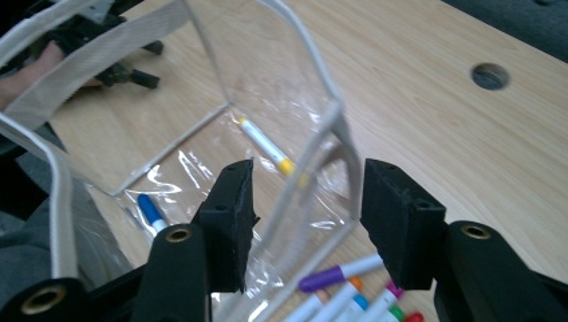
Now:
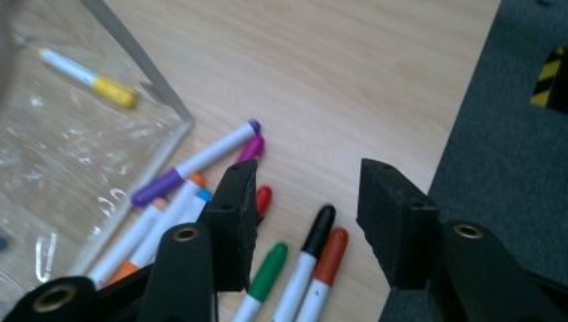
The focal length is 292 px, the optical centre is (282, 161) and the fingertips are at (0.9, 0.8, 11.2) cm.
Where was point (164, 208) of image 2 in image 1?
[325, 302]
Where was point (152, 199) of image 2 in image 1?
[316, 289]
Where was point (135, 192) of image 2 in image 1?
[302, 277]
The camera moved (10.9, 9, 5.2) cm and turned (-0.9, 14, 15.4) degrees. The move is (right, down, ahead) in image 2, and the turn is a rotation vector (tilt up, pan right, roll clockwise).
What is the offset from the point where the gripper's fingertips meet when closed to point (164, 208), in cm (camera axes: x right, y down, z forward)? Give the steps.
Same point in image 1: (325, 302)
Lens distortion: small
With the camera's turn undone = (325, 302) rotated by (0.9, -14, -15.4) degrees = (288, 287)
Disparity in x = 288 - 164 = 124 px
Pixels from centre = 288 - 282 = 6 px
Depth = (focal length · move right - pixels from centre · move ahead) / disparity = (292 · 10.9 - 6 · 5.2) / 124 = (3182.8 - 31.2) / 124 = 3151.6 / 124 = 25.4 cm
Right of the camera = (x - centre x) · depth / focal length = (164 - 282) · 25.4 / 292 = -10.3 cm
Down from the camera = (y - centre y) · depth / focal length = (208 - 161) · 25.4 / 292 = 4.1 cm
From the fingertips = (right, down, depth) - fingertips = (-10.3, 4.1, 25.4) - (0.9, 0.8, 11.2) = (-11.2, 3.3, 14.2) cm
Would the fingertips close on that exact spot? no
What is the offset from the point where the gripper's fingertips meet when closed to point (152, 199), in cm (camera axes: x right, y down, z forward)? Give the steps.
Same point in image 1: (316, 289)
Lens distortion: small
With the camera's turn undone = (316, 289) rotated by (0.9, -14, -15.4) degrees = (277, 278)
Disparity in x = 277 - 152 = 125 px
Pixels from centre = 277 - 282 = -5 px
Depth = (focal length · move right - pixels from centre · move ahead) / disparity = (292 · 10.9 - (-5) · 5.2) / 125 = (3182.8 - (-26)) / 125 = 3208.8 / 125 = 25.7 cm
Right of the camera ≈ -11.6 cm
Down from the camera ≈ 3.3 cm
From the fingertips = (right, down, depth) - fingertips = (-11.6, 3.3, 25.7) - (0.9, 0.8, 11.2) = (-12.5, 2.5, 14.5) cm
Would the fingertips close on that exact spot? no
